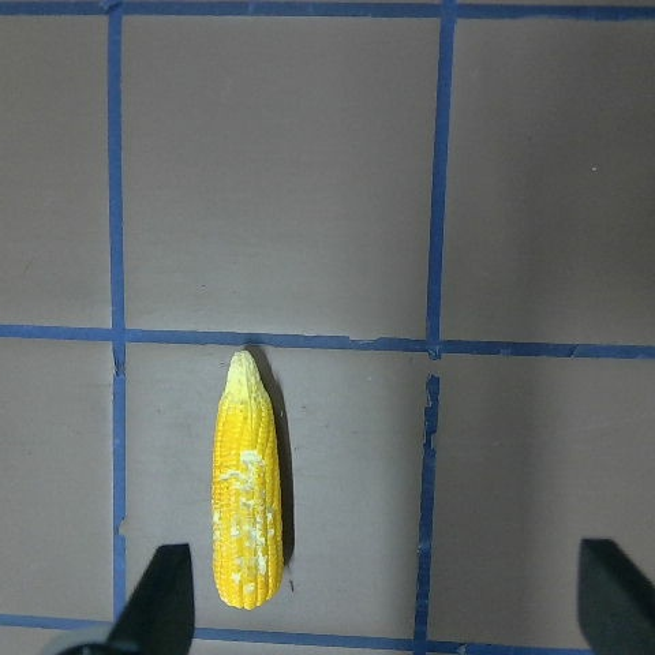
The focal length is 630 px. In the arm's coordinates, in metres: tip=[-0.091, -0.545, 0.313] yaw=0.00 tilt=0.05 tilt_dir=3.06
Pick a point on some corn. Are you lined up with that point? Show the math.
Corn: at (247, 501)
Spot straight below the gripper: (370, 362)
Error right in the picture ~ -0.090 m
Error up in the picture ~ -0.095 m
Picture right, in the arm's axes = (cos(yaw), sin(yaw)) = (cos(0.00), sin(0.00)) = (1.000, 0.000)
Picture up, in the arm's axes = (-sin(yaw), cos(yaw)) = (0.000, 1.000)
Move = error right * picture right + error up * picture up = -0.090 * (1.000, 0.000) + (-0.095) * (0.000, 1.000) = (-0.090, -0.095) m
Target = tip + move = (-0.091, -0.545) + (-0.090, -0.095) = (-0.181, -0.640) m
Length of the move = sqrt((-0.090)**2 + (-0.095)**2) = 0.131 m
Lined up (within 0.02 m)? 0.131 >= 0.02, so no
